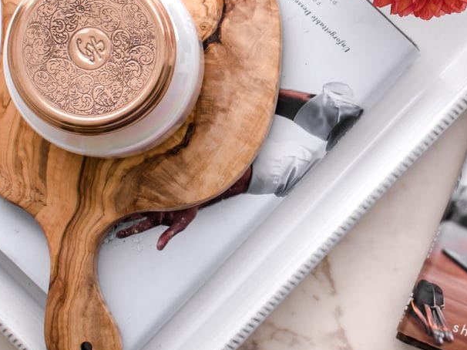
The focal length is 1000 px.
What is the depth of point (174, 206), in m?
0.65
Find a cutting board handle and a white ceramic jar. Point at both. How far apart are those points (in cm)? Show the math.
Cutting board handle: pixel (79, 306), depth ≈ 65.4 cm
White ceramic jar: pixel (104, 58), depth ≈ 59.9 cm
Offset in the image plane ≈ 16.1 cm
Depth offset = 65.4 - 59.9 = 5.5 cm
Total distance = √(offset in the image plane² + depth offset²) = √(16.1² + 5.5²) = 17.0 cm
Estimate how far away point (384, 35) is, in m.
0.67
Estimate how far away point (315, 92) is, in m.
0.67
